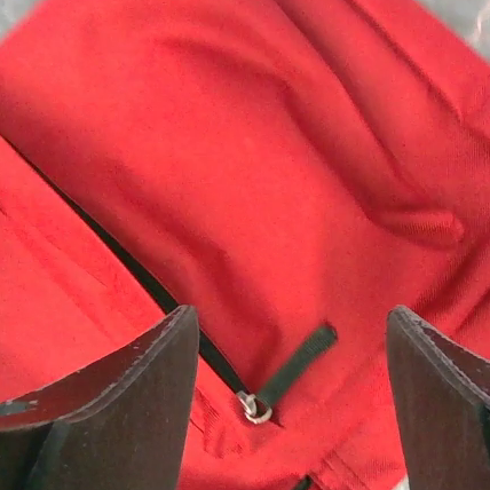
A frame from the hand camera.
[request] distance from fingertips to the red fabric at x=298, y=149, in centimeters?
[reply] That's about 11.7 centimeters.
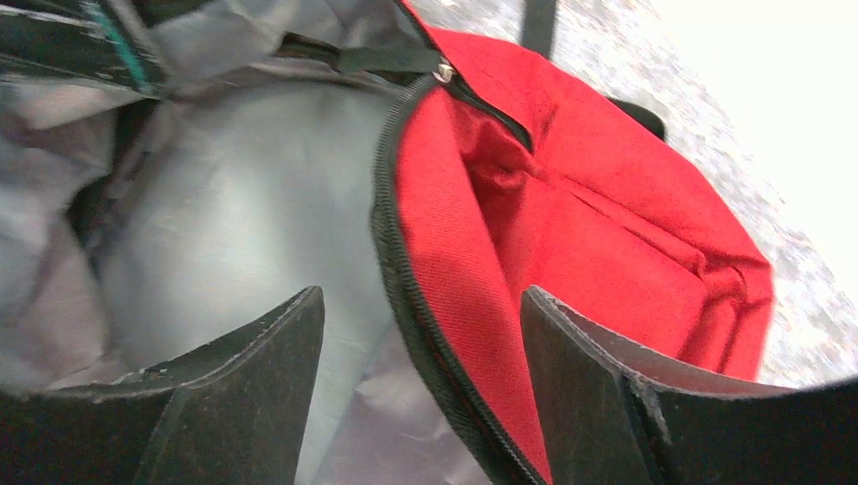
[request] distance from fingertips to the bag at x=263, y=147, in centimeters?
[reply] That's about 16.9 centimeters.
